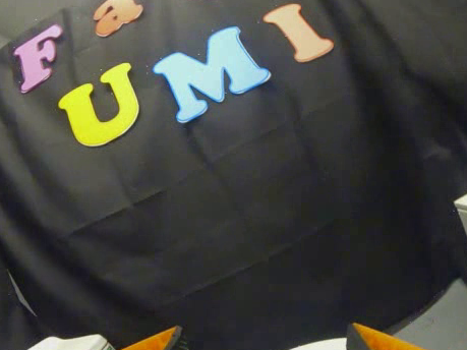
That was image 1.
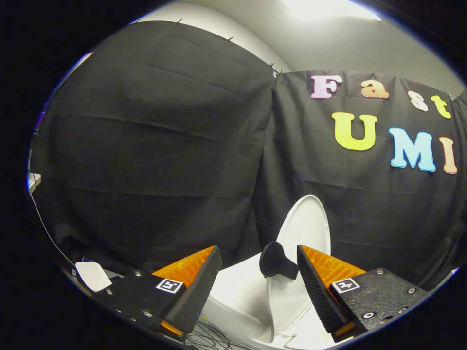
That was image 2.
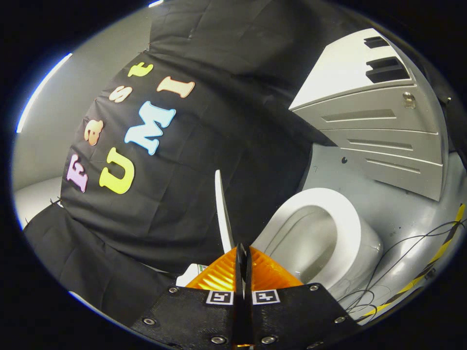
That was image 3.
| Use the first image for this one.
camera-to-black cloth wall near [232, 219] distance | 1093 millimetres |
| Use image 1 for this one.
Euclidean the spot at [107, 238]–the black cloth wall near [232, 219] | 448 millimetres |
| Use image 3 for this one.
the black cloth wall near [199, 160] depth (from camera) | 1026 millimetres |
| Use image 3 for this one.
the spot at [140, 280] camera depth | 741 millimetres |
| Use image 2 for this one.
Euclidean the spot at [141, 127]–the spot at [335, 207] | 1152 millimetres |
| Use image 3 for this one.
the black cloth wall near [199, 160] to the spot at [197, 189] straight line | 216 millimetres |
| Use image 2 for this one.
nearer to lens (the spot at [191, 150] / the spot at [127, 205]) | The spot at [127, 205] |
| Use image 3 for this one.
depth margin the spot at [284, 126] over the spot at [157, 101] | 193 millimetres |
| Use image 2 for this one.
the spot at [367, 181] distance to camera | 686 millimetres |
